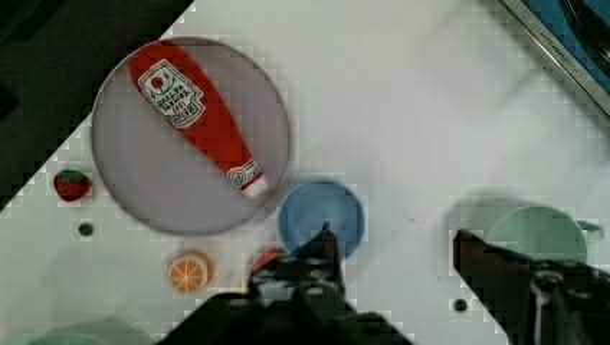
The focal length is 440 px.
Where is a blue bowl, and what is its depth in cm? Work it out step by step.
Location: (321, 216)
Edge pixels: (279, 210), (364, 224)
Size in pixels = √((364 − 279)² + (224 − 210)²) = 86 px
Physical size ≈ 10.6 cm
Depth = focal length × physical size / size in pixels = 440 × 10.6 / 86 = 54.2 cm
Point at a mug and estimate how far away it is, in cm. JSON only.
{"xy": [537, 233], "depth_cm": 55.8}
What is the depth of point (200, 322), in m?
0.096
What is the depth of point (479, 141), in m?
0.556
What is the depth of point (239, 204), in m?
0.549
